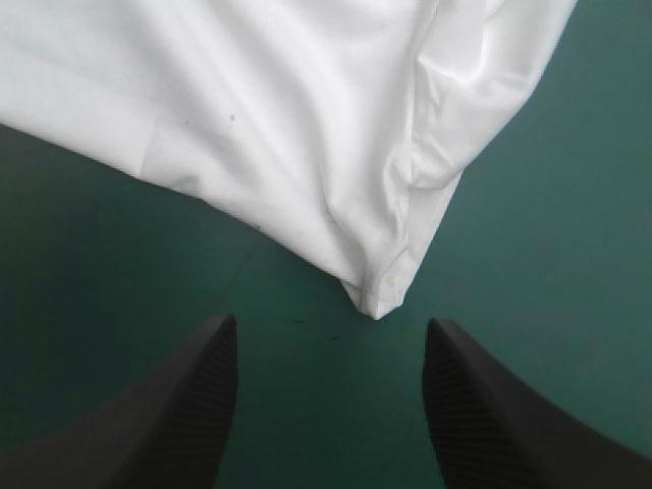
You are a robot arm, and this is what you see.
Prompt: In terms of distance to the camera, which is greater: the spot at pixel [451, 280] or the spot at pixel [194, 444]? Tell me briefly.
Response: The spot at pixel [451, 280], by depth.

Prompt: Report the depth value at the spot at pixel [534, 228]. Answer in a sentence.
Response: I'd estimate 25.1 cm.

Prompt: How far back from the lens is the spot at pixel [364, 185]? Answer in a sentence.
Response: Its depth is about 24.4 cm.

